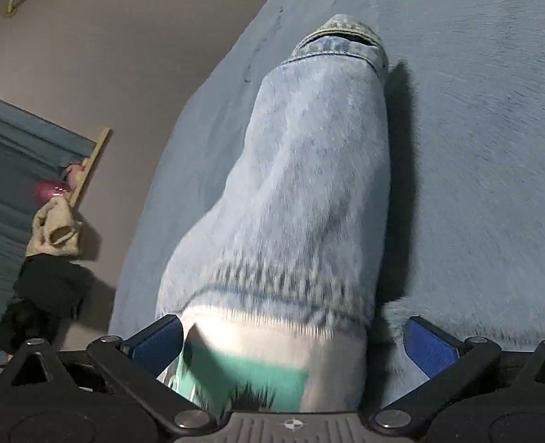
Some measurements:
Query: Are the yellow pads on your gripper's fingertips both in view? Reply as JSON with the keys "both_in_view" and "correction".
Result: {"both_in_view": true, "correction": "The pads are blue, not yellow."}
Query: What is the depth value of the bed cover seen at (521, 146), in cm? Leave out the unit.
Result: 13.3
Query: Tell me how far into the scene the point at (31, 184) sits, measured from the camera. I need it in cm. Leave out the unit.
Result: 205.5
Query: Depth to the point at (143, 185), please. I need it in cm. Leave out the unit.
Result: 209.0
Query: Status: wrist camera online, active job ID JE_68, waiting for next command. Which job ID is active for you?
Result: JE_68
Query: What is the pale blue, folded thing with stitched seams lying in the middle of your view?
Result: It is a folded denim garment.
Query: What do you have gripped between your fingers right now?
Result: Nothing; the fingers are open.
